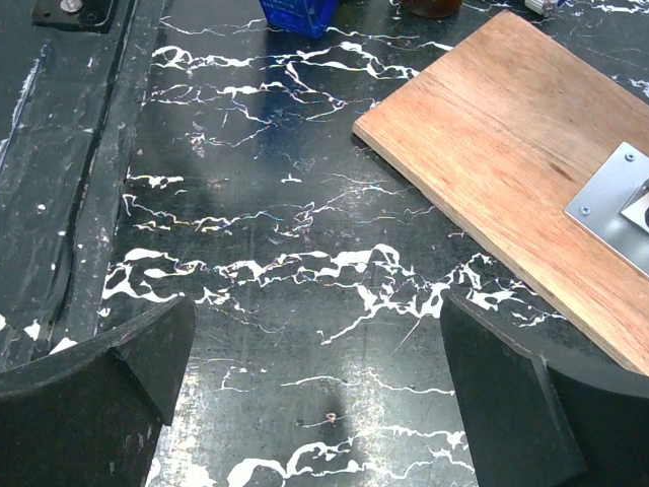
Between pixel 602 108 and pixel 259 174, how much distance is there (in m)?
0.31

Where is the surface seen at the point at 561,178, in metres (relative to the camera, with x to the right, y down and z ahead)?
(0.194, -0.054, 0.360)

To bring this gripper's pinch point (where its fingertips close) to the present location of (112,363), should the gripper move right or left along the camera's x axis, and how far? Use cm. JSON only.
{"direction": "left", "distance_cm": 4.2}

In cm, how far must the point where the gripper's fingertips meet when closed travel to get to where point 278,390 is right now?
16.5

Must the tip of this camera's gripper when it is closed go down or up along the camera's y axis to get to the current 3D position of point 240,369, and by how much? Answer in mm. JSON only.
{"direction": "down", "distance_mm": 65}

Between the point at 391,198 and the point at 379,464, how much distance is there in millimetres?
195

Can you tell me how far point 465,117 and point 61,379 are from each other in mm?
371

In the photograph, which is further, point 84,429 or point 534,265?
point 534,265

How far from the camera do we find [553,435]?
78mm

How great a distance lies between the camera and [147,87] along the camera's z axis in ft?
1.28

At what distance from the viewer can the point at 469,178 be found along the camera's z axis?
35.4 cm

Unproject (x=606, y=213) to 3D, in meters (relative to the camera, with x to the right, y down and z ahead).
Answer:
(0.223, -0.024, 0.345)

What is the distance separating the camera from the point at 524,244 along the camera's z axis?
33.2 cm

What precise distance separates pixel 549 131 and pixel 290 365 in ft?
0.96

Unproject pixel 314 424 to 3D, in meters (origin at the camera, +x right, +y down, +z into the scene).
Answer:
(-0.006, 0.118, 0.284)

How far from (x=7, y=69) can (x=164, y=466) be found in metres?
0.36

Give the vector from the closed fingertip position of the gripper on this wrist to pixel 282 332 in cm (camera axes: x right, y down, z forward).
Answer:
(-2.7, 4.1, 15.8)

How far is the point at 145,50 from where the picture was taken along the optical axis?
16.08 inches

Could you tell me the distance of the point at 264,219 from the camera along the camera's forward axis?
34.3 centimetres

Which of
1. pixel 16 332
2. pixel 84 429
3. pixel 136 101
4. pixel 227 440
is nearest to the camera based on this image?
pixel 84 429

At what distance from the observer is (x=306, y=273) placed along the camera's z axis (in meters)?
0.33

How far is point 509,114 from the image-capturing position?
384 millimetres

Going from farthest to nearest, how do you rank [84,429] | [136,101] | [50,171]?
[136,101]
[50,171]
[84,429]

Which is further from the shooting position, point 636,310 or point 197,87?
point 197,87

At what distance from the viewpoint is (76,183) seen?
1.150 feet

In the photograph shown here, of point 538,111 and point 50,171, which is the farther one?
point 538,111

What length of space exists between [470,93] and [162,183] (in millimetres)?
275
